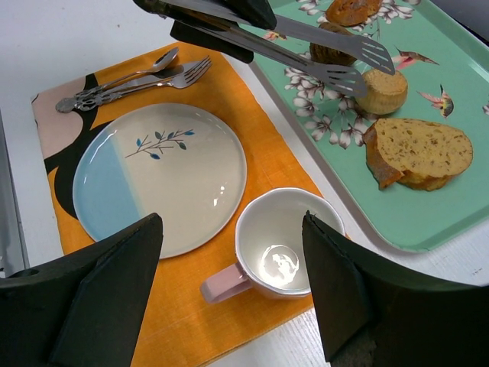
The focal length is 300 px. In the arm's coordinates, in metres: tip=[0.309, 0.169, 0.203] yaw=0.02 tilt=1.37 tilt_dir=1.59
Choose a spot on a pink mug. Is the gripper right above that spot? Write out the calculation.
Pink mug: pixel (279, 256)
Spot straight below the gripper: (236, 258)
Error right in the picture ≈ 0.041 m
Error up in the picture ≈ 0.026 m
Picture right, in the arm's axes = (cos(yaw), sin(yaw)) = (cos(0.02), sin(0.02)) = (1.000, 0.020)
Picture up, in the arm's axes = (-sin(yaw), cos(yaw)) = (-0.020, 1.000)
Move = error right × picture right + error up × picture up = 0.041 × (1.000, 0.020) + 0.026 × (-0.020, 1.000) = (0.040, 0.027) m
Goal = tip + move = (0.309, 0.169) + (0.040, 0.027) = (0.349, 0.196) m
Length of the move = √(0.040² + 0.027²) = 0.048 m
Lined up (within 0.02 m)? 0.048 ≥ 0.02, so no
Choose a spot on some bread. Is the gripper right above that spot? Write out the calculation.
Bread: pixel (381, 92)
Spot straight below the gripper: (236, 258)
Error right in the picture ≈ 0.173 m
Error up in the picture ≈ 0.222 m
Picture right, in the arm's axes = (cos(yaw), sin(yaw)) = (cos(0.02), sin(0.02)) = (1.000, 0.020)
Picture up, in the arm's axes = (-sin(yaw), cos(yaw)) = (-0.020, 1.000)
Move = error right × picture right + error up × picture up = 0.173 × (1.000, 0.020) + 0.222 × (-0.020, 1.000) = (0.169, 0.225) m
Goal = tip + move = (0.309, 0.169) + (0.169, 0.225) = (0.478, 0.394) m
Length of the move = √(0.169² + 0.225²) = 0.281 m
Lined up (within 0.02 m)? 0.281 ≥ 0.02, so no
